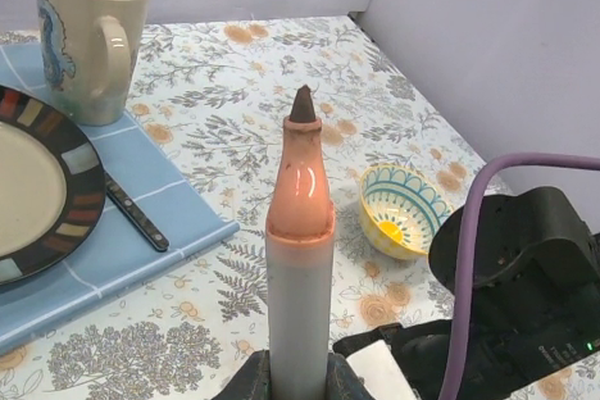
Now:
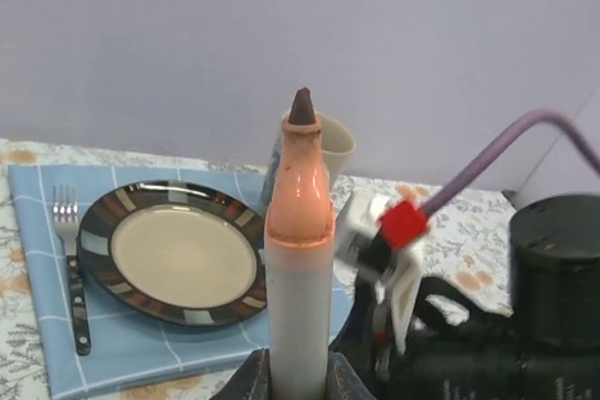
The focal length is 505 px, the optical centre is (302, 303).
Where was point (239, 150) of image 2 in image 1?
out of view
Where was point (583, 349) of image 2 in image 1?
moved
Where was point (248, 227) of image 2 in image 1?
[37, 126]
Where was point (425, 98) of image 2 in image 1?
out of view
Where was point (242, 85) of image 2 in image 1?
out of view
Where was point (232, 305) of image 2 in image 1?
[43, 242]
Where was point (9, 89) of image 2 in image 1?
out of view
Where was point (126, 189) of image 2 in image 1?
out of view
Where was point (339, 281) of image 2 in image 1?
[179, 171]
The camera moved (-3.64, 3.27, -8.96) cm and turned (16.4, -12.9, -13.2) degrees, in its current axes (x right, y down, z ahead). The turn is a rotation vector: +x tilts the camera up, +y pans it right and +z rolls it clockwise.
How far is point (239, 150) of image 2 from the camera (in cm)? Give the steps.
Match in image 1: out of view, so can't triangulate
Depth ≈ 73.8 cm
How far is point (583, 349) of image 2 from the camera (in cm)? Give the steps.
Match in image 1: it moved, so can't triangulate
Depth ≈ 25.0 cm
